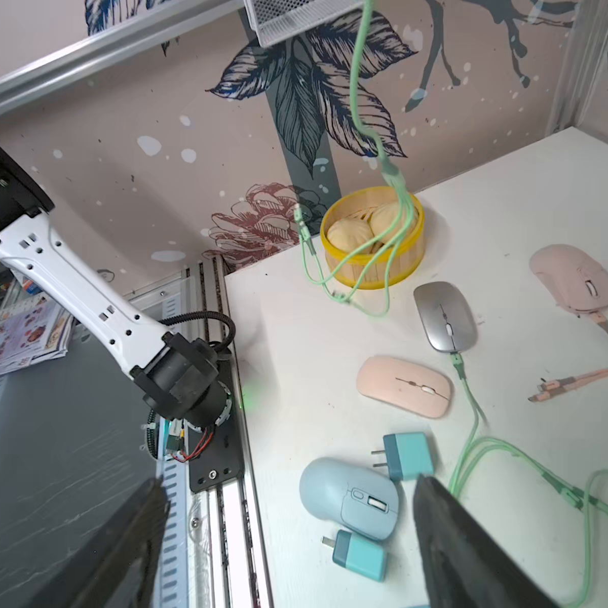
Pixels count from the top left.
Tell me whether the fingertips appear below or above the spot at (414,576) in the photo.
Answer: Above
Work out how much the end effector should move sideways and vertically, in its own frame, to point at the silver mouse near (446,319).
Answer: Right by 20.2 cm, down by 13.4 cm
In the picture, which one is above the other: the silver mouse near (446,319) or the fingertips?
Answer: The silver mouse near (446,319)
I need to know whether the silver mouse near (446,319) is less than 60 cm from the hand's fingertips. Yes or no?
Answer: Yes
